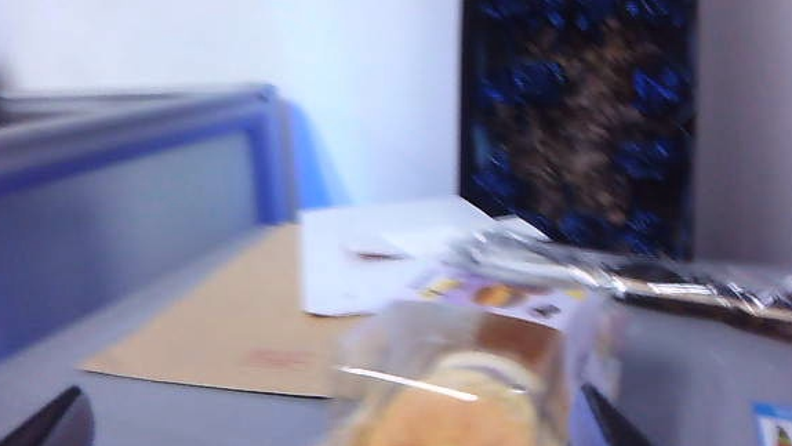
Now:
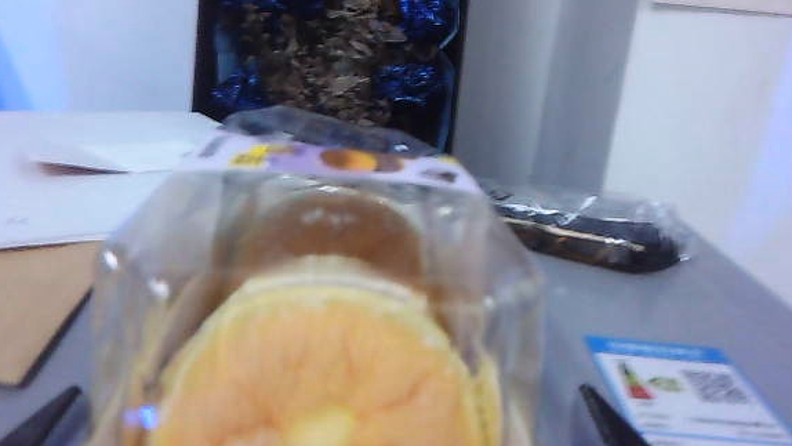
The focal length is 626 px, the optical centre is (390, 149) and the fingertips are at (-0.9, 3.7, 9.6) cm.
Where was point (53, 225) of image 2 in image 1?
[370, 299]
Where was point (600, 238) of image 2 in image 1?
out of view
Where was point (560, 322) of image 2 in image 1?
[741, 391]
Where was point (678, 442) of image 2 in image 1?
out of view
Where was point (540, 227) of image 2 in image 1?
[741, 309]
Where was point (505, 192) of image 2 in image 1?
[707, 276]
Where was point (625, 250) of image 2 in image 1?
out of view
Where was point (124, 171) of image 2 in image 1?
[411, 257]
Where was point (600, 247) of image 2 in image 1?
out of view
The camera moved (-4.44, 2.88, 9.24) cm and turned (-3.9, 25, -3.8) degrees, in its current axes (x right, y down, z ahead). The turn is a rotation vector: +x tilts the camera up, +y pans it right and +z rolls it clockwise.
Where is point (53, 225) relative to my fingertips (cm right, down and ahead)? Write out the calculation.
Match in image 1: (370, 299)
Lens distortion: small
Corrected for the turn = (370, 299) rotated by (3.9, -25, 3.8) degrees = (66, 258)
Shift in y = 258 - 225 = 33 px
Pixels from centre = 258 - 149 = 109 px
Depth = (focal length * move down - pixels from centre * move ahead) / shift = (626 * 2.88 - 109 * 9.24) / 33 = (1802.88 - 1007.16) / 33 = 795.72 / 33 = 24.1 cm
Right of the camera = (x - centre x) * depth / focal length = (53 - 390) * 24.1 / 626 = -13.0 cm
Down from the camera = (y - centre y) * depth / focal length = (225 - 149) * 24.1 / 626 = 2.9 cm
From the fingertips = (right, down, depth) - fingertips = (-13.0, 2.9, 24.1) - (-0.9, 3.7, 9.6) = (-12.1, -0.8, 14.5) cm
Between the fingers? no
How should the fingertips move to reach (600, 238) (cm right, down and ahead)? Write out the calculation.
Match in image 1: out of view, so can't triangulate
Depth ≈ 26.2 cm
Right of the camera = (x - centre x) * depth / focal length = (600 - 390) * 26.2 / 626 = 8.8 cm
Down from the camera = (y - centre y) * depth / focal length = (238 - 149) * 26.2 / 626 = 3.7 cm
From the fingertips = (right, down, depth) - fingertips = (8.8, 3.7, 26.2) - (-0.9, 3.7, 9.6) = (9.7, 0.0, 16.6) cm
Between the fingers? no
